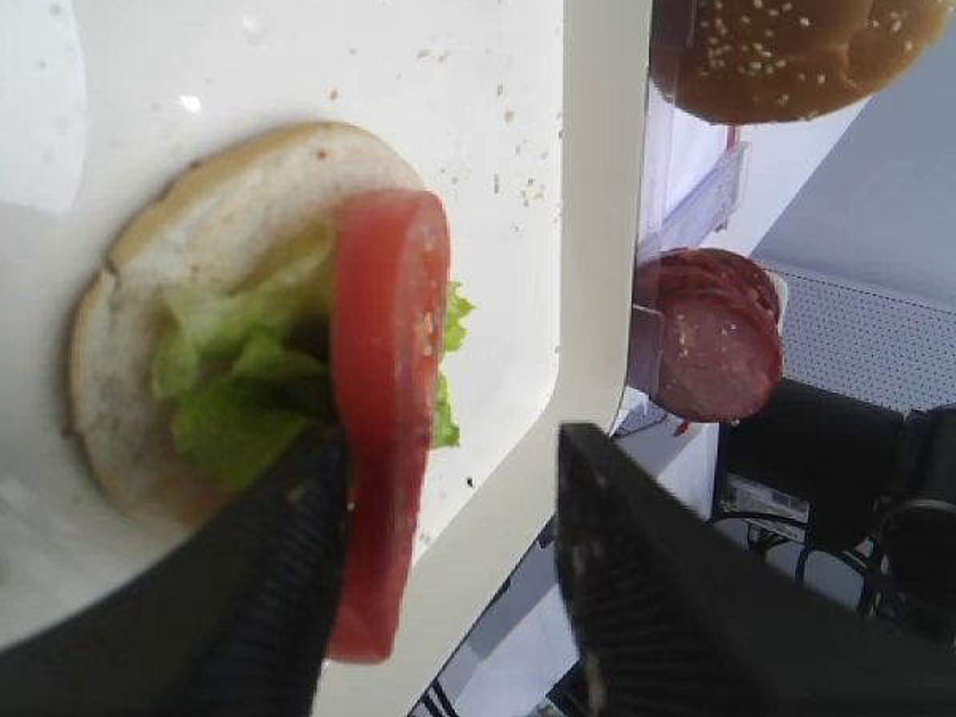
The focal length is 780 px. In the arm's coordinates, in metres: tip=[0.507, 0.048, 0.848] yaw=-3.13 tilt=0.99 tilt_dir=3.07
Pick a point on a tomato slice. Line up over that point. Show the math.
Tomato slice: at (390, 368)
Where the gripper would land: (413, 460)
Error right in the picture: about -0.004 m
Error up in the picture: about 0.018 m
Picture right, in the arm's axes = (cos(yaw), sin(yaw)) = (cos(-3.13), sin(-3.13)) = (-1.000, -0.012)
Picture up, in the arm's axes = (-sin(yaw), cos(yaw)) = (0.012, -1.000)
Move = error right * picture right + error up * picture up = -0.004 * (-1.000, -0.012) + 0.018 * (0.012, -1.000) = (0.004, -0.018) m
New position = tip + move = (0.507, 0.048) + (0.004, -0.018) = (0.511, 0.030) m
Distance to move = sqrt(0.004^2 + (-0.018)^2) = 0.018 m
Already lined up (within 0.02 m)? 0.018 < 0.02, so yes
